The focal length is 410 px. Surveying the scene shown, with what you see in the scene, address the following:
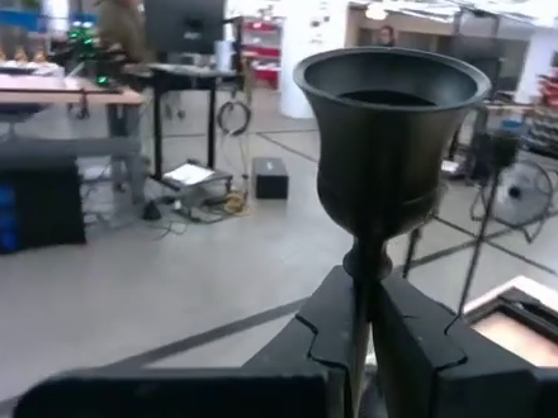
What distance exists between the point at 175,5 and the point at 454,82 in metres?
2.433

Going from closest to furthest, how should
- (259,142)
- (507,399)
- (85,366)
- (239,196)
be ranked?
(507,399), (85,366), (239,196), (259,142)

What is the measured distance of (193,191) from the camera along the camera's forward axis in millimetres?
3167

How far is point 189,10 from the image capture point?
2249 mm

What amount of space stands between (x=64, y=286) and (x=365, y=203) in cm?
237.7

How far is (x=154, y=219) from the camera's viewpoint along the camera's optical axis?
2.832m

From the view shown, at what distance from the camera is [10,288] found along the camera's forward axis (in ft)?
7.108

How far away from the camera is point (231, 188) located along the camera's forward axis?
3.222 metres

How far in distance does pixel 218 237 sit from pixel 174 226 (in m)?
0.347

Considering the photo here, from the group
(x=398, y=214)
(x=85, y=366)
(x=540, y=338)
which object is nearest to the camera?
(x=398, y=214)

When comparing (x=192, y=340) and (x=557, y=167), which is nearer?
(x=192, y=340)

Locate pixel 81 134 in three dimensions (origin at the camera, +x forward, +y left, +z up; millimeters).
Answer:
(2727, 1228, 465)

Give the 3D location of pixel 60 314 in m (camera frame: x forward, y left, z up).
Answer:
(1.969, 0.984, -0.482)

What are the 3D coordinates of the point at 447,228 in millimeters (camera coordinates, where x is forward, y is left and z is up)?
(2629, -1121, -131)

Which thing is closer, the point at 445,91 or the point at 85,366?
the point at 445,91

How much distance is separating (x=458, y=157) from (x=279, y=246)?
214.3 centimetres

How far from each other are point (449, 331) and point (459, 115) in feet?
0.129

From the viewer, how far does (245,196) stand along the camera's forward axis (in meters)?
3.102

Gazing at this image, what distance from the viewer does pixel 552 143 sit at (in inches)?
139.35

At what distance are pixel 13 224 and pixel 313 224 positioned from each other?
5.627ft

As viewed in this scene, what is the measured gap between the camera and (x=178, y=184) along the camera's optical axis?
9.894 feet

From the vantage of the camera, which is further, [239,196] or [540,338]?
[239,196]

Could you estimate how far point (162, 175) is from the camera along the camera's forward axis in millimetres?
3072
